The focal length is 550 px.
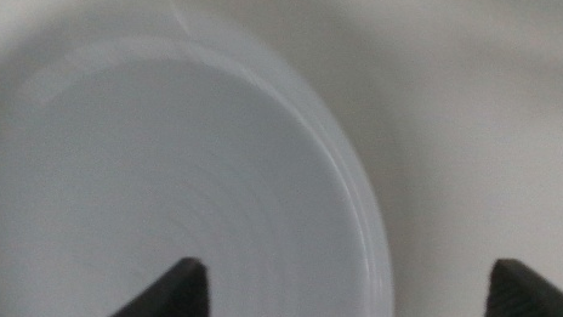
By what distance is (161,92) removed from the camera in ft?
0.668

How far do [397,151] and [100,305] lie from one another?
125 millimetres

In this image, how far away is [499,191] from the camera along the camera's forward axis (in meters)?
0.171

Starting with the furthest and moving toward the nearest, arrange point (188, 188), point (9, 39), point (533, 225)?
point (9, 39)
point (188, 188)
point (533, 225)

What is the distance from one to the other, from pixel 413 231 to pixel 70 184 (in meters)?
0.130

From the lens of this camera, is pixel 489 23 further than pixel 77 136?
No

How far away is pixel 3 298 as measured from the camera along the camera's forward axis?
0.737 ft

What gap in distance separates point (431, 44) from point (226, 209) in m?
0.090

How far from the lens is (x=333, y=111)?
18.6 centimetres

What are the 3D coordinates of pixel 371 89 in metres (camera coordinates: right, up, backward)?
(0.030, 0.023, -0.182)

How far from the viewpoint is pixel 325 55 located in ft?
0.612

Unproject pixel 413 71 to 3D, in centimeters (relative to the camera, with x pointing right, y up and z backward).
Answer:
(4.3, 2.9, -17.8)

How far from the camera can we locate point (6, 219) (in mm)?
224

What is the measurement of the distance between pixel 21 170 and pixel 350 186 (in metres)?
0.131

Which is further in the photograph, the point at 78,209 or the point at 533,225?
the point at 78,209

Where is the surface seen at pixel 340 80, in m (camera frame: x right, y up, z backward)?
(0.020, 0.026, -0.185)

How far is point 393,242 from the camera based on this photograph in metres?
0.180

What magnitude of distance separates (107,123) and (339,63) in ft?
0.297

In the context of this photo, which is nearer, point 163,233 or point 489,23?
point 489,23

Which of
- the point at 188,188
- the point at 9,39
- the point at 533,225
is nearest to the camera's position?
the point at 533,225

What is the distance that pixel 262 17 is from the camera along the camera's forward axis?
0.633 feet

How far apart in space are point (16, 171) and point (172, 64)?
0.078m

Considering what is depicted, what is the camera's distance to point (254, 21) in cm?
19.4
